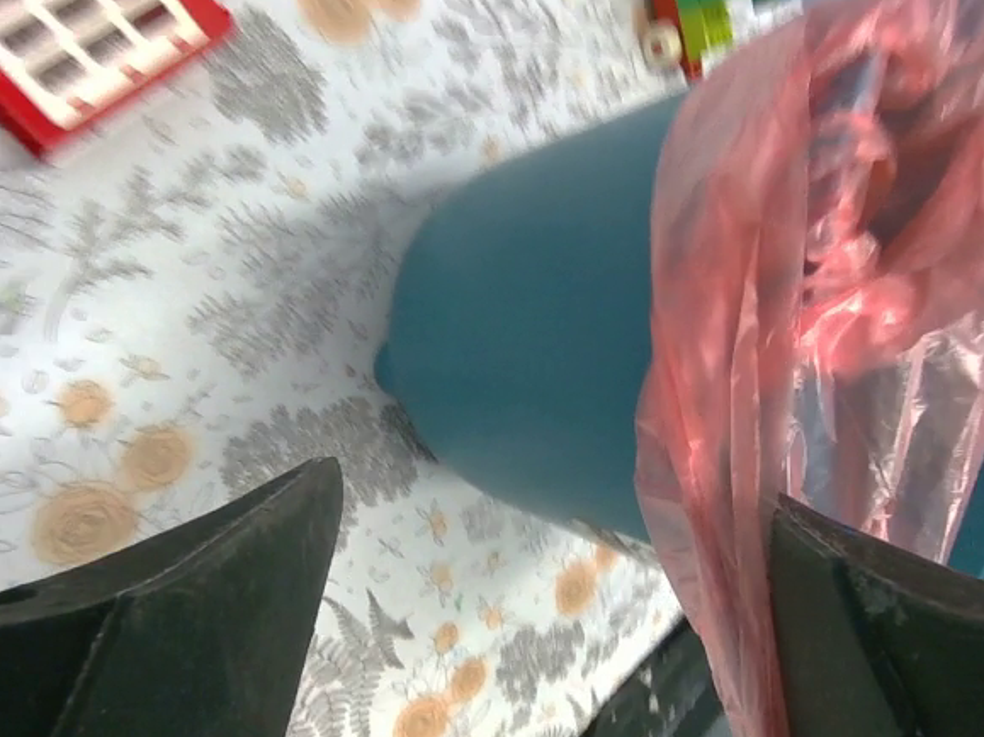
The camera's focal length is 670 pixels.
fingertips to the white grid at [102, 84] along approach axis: 0.179 m.
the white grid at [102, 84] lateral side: Left.
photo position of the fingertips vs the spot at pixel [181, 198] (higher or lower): Lower.
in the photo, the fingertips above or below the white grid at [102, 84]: Below.
